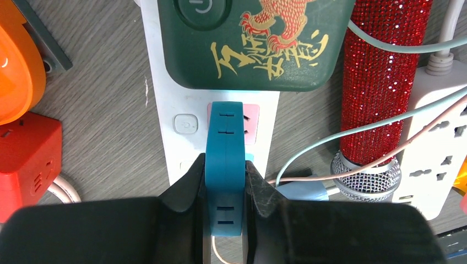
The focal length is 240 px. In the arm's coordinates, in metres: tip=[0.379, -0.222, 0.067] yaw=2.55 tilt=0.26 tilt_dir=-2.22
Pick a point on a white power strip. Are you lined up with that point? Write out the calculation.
White power strip: at (432, 158)
Spot straight below the gripper: (228, 117)
Error right in the picture ≈ 0.160 m
Error up in the picture ≈ -0.021 m
Picture right, in the arm's axes = (cos(yaw), sin(yaw)) = (cos(2.55), sin(2.55)) = (-0.830, 0.558)
Picture up, in the arm's axes = (-sin(yaw), cos(yaw)) = (-0.558, -0.830)
Move = error right · picture right + error up · picture up = 0.160 · (-0.830, 0.558) + (-0.021) · (-0.558, -0.830) = (-0.121, 0.107) m
Target = tip + move = (0.379, -0.222) + (-0.121, 0.107) = (0.258, -0.115) m
Length of the move = √((-0.121)² + 0.107²) = 0.162 m
Lined up (within 0.02 m)? 0.162 ≥ 0.02, so no
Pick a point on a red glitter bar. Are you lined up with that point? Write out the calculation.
Red glitter bar: at (393, 20)
Spot straight below the gripper: (228, 117)
Error right in the picture ≈ 0.084 m
Error up in the picture ≈ 0.079 m
Picture right, in the arm's axes = (cos(yaw), sin(yaw)) = (cos(2.55), sin(2.55)) = (-0.830, 0.558)
Picture up, in the arm's axes = (-sin(yaw), cos(yaw)) = (-0.558, -0.830)
Move = error right · picture right + error up · picture up = 0.084 · (-0.830, 0.558) + 0.079 · (-0.558, -0.830) = (-0.114, -0.019) m
Target = tip + move = (0.379, -0.222) + (-0.114, -0.019) = (0.265, -0.241) m
Length of the move = √((-0.114)² + (-0.019)²) = 0.116 m
Lined up (within 0.02 m)? 0.116 ≥ 0.02, so no
